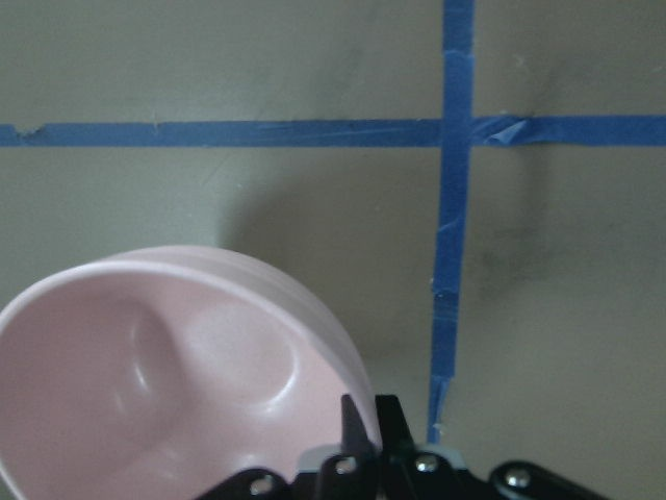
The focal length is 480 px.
> What distance separates the spot at [521, 71] from the camera, in inches?
6.3 inches
> How far into the scene is the spot at [643, 34], counting from the camera, in inches?
5.8 inches
> I'm trying to figure out if the spot at [340, 75] or the spot at [346, 470] is closer to the camera. Which?
the spot at [346, 470]
> What distance is the spot at [607, 43] from the camera at, in inches?
6.0 inches
> What is the Euclidean distance between the spot at [227, 330] and the spot at [340, 75], in inches?
4.1 inches
